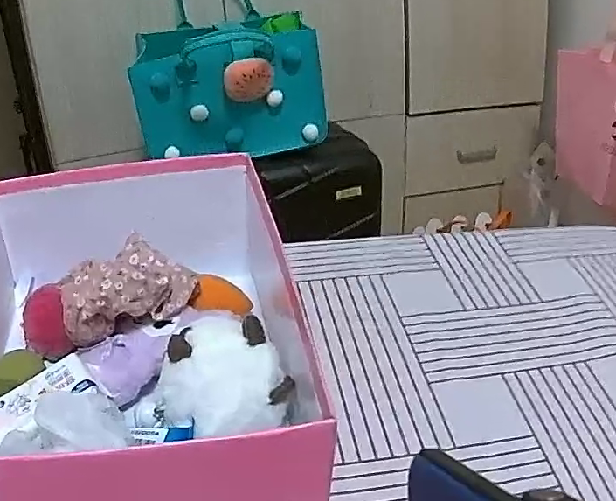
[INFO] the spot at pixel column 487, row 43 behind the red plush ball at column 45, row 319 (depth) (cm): 86
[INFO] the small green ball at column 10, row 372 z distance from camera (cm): 38
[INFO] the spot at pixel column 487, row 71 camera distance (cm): 132
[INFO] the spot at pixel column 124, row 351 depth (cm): 40
